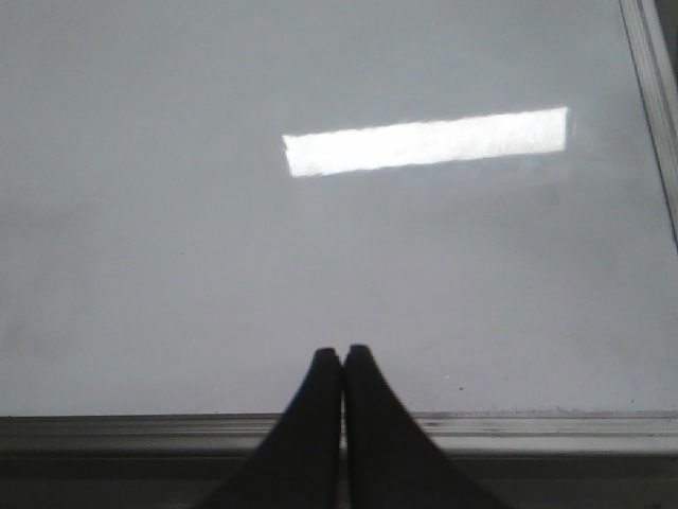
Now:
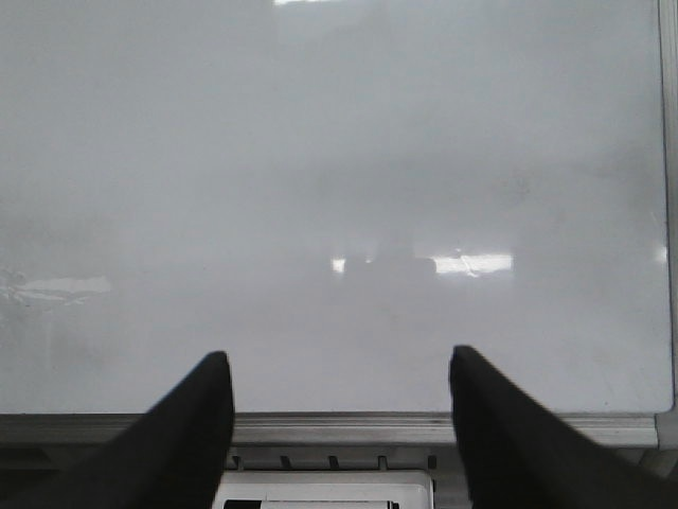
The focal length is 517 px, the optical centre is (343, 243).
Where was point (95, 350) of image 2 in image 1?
[54, 340]
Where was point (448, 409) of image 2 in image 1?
[443, 409]
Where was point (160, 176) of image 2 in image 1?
[156, 165]
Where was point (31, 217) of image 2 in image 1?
[21, 204]
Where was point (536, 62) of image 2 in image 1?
[518, 65]
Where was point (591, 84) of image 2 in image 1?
[572, 82]
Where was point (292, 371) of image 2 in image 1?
[269, 364]
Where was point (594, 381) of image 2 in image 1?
[614, 374]
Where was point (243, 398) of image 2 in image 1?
[209, 395]
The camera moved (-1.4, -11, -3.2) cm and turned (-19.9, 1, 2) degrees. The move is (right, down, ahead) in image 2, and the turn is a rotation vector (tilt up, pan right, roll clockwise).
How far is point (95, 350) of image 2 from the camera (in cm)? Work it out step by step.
Same point in image 1: (54, 340)
Lens distortion: small
Without the rotation = (54, 340) rotated by (19.9, -1, -2) degrees = (45, 169)
Parallax in y = 169 - 350 = -181 px
Pixels from centre = 169 - 243 = -74 px
Depth = (focal length × move down - pixels from centre × move ahead) / parallax = (517 × (-11) - (-74) × (-3.2)) / (-181) = (-5687 - 236.8) / (-181) = -5923.8 / (-181) = 32.7 cm
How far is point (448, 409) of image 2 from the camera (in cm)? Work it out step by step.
Same point in image 1: (443, 409)
Lens distortion: small
Without the rotation = (443, 409) rotated by (19.9, -1, -2) degrees = (432, 221)
Parallax in y = 221 - 409 = -188 px
Pixels from centre = 221 - 243 = -22 px
Depth = (focal length × move down - pixels from centre × move ahead) / parallax = (517 × (-11) - (-22) × (-3.2)) / (-188) = (-5687 - 70.4) / (-188) = -5757.4 / (-188) = 30.6 cm
